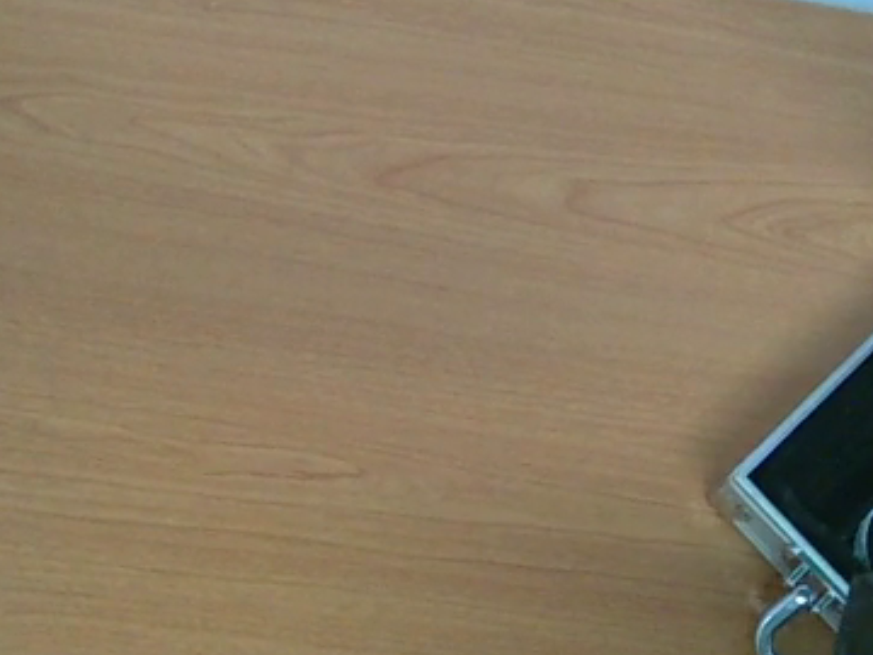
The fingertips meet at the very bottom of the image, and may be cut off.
Is the gripper to the left of the case handle in the image?
Yep

If we only count the gripper's forward direction, how far is the case handle from the fingertips? Use a full sentence.
Counting only the direction the gripper points, the case handle is ahead of the jaw tips by 239 mm.

